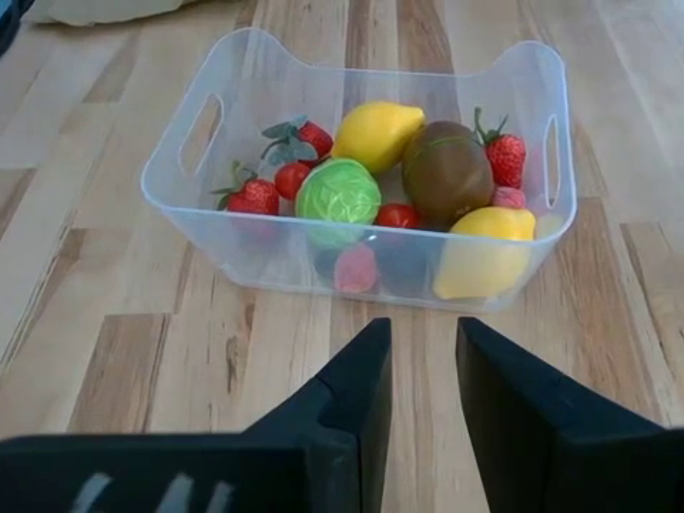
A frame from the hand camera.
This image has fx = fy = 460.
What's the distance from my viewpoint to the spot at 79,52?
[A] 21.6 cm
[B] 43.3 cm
B
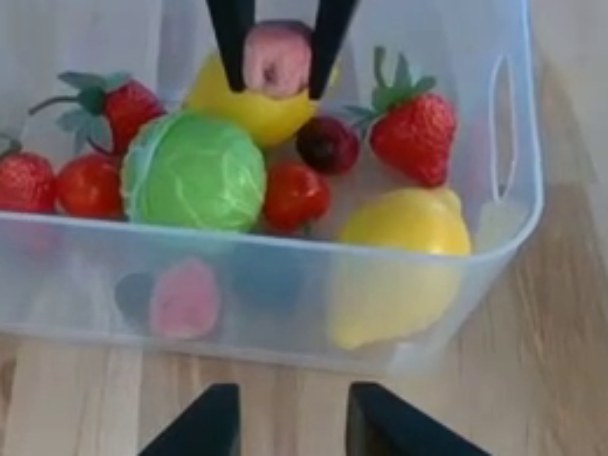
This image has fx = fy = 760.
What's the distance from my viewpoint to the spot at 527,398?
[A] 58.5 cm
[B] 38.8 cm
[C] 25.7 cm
C
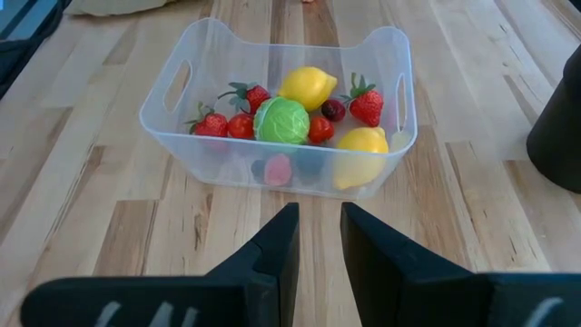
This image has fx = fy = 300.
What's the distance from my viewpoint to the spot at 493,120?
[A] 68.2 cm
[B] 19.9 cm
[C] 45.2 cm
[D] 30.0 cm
D
